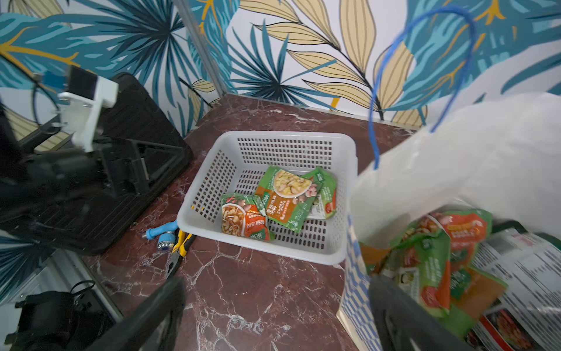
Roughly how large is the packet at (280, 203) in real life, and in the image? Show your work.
Actual span ≈ 12.1 cm
Opposite edges: (273, 220), (295, 174)
Span in pixels = √((295 − 273)² + (220 − 174)²) = 51 px
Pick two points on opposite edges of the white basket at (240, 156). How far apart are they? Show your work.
Actual span ≈ 27.1 cm
Opposite edges: (259, 250), (276, 131)
Span in pixels = √((276 − 259)² + (250 − 131)²) = 120 px
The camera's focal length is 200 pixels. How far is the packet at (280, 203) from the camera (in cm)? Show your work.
Depth = focal length × actual span / span in pixels = 200 × 12.1 / 51 = 47.5 cm
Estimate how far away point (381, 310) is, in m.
0.085
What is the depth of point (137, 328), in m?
0.066
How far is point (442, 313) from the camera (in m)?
0.219
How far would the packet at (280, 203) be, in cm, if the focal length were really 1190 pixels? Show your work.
Depth = focal length × actual span / span in pixels = 1190 × 12.1 / 51 = 282.3 cm
